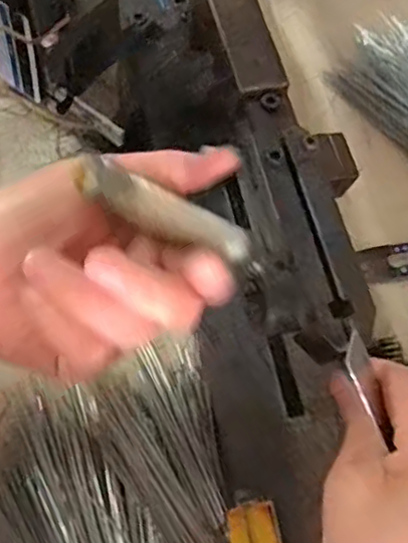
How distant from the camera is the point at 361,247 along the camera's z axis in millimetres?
470

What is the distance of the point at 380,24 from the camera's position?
1.709ft

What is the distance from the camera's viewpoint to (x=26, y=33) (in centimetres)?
35.4

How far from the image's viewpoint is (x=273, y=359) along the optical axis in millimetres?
404

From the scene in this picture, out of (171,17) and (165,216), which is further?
(171,17)

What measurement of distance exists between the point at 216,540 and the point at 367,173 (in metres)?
0.281

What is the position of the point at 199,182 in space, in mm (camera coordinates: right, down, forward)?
(-2, -39, 258)

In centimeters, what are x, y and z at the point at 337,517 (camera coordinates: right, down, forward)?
(4.7, 8.7, 23.8)

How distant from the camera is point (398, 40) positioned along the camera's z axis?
515mm

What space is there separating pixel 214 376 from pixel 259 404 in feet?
0.109

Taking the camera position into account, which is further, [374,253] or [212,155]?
[374,253]

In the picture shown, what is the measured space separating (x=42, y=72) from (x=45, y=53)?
23mm

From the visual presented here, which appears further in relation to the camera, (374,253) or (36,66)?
(374,253)

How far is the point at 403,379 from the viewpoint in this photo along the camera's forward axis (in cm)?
25.8

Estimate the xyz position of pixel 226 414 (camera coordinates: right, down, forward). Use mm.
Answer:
(13, 87, 403)

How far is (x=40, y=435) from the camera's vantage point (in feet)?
1.293

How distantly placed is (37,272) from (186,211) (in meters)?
0.066

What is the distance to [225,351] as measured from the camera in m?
0.409

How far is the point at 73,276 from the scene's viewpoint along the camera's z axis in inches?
8.57

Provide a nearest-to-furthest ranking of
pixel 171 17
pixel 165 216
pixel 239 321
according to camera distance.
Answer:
pixel 165 216, pixel 239 321, pixel 171 17

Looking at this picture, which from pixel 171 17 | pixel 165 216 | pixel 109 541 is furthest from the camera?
pixel 171 17

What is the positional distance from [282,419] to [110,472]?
10.8 cm

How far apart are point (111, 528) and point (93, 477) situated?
0.098ft
